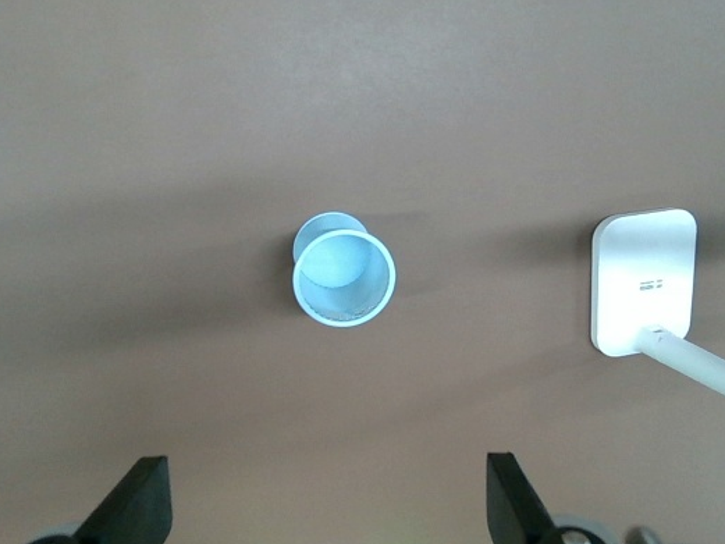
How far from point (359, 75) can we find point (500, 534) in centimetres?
46.3

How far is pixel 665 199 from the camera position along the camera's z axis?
1.974 feet

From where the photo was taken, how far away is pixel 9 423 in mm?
563

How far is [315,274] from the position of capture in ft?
1.832

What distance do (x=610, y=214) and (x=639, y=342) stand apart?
6.07 inches

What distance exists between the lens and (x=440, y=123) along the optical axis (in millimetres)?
542

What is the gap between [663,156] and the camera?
1.925ft

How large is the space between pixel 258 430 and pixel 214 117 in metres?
0.341

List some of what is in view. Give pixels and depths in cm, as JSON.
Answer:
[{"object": "blue cup", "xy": [343, 273], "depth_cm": 56.1}]

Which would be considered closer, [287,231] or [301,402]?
[287,231]

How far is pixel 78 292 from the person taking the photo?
537mm

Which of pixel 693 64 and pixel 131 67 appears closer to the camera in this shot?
pixel 131 67

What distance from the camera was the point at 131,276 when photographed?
1.770 ft

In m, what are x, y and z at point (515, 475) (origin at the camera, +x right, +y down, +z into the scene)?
(0.038, 0.050, 0.133)

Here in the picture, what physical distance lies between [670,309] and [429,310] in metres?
0.286

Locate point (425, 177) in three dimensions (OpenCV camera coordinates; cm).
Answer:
(6.4, -9.8, 55.5)

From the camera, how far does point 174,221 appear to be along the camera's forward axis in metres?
0.531
